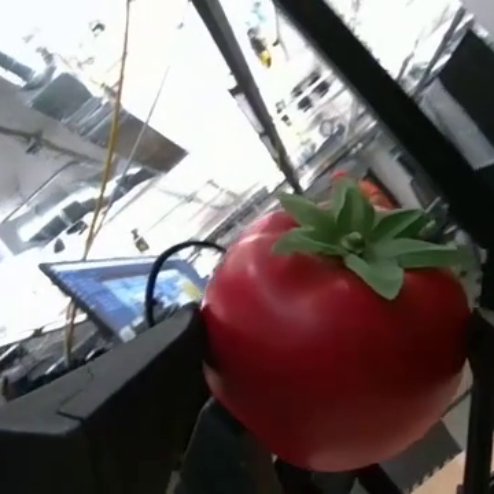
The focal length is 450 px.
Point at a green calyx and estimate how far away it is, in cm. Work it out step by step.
Position in the image: (351, 232)
Endpoints: (282, 203), (437, 267)
Size in the image = √((437 - 282)² + (267 - 203)²) = 168 px
Real size ≈ 3.8 cm
Depth = focal length · real size / size in the image = 450 · 3.8 / 168 = 10.2 cm
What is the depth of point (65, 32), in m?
2.727
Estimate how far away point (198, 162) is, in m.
4.181
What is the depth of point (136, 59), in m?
3.061
